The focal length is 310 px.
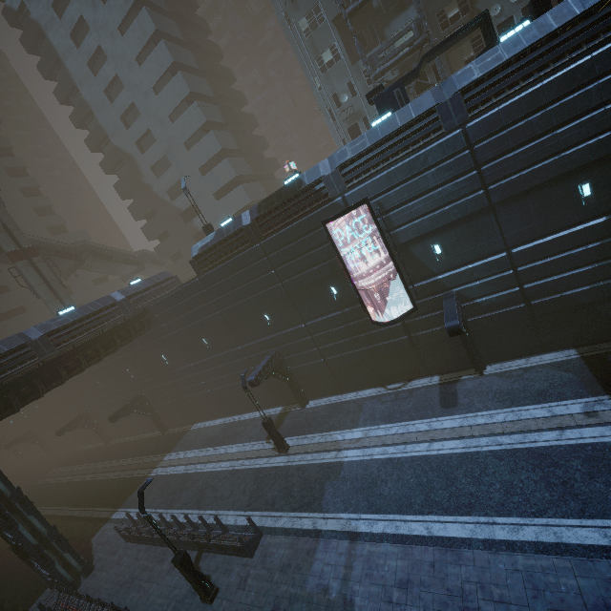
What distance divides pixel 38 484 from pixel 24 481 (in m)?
6.91

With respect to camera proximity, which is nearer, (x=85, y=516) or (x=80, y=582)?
(x=80, y=582)

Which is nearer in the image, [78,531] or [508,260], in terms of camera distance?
[508,260]

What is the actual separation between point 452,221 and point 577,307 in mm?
7136

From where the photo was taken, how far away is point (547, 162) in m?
12.6

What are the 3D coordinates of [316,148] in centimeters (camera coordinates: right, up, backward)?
(212, 3030, -5894)

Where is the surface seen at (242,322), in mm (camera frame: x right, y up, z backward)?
(-4599, -1229, -22469)

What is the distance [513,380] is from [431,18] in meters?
25.9

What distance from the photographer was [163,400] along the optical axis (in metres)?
30.1

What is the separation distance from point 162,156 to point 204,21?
18.8m

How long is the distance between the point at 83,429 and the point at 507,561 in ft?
154

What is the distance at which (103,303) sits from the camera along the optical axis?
2266cm

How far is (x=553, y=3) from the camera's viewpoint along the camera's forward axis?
2109 cm

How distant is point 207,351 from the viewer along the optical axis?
25.2 meters

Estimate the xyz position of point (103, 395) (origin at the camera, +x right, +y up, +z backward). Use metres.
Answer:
(-22.55, -10.08, -34.12)

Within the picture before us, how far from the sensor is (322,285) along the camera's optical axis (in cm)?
1891

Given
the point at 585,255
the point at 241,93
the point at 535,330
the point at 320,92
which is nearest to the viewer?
the point at 585,255

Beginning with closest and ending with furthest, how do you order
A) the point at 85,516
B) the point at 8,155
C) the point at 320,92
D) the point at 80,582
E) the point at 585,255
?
1. the point at 585,255
2. the point at 80,582
3. the point at 85,516
4. the point at 320,92
5. the point at 8,155

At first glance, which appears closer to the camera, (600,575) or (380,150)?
(600,575)

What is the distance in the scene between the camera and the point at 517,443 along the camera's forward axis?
12.3 m

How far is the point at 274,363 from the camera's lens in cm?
2114

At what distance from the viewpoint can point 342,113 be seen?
2669 centimetres

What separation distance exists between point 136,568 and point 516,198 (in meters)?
26.6
